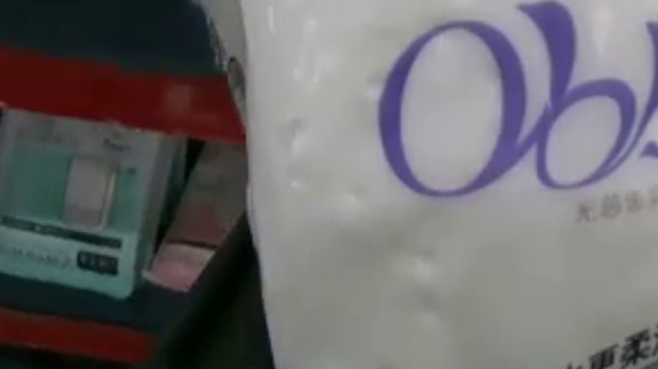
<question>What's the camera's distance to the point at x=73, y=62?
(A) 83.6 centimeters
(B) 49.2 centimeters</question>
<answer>B</answer>
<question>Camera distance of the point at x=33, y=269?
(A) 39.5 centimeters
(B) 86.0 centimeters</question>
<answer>B</answer>
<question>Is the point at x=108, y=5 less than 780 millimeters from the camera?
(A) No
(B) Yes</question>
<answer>B</answer>
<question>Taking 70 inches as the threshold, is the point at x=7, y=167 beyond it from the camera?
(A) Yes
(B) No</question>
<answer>B</answer>
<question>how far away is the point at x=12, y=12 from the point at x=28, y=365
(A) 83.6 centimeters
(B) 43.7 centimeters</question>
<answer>A</answer>
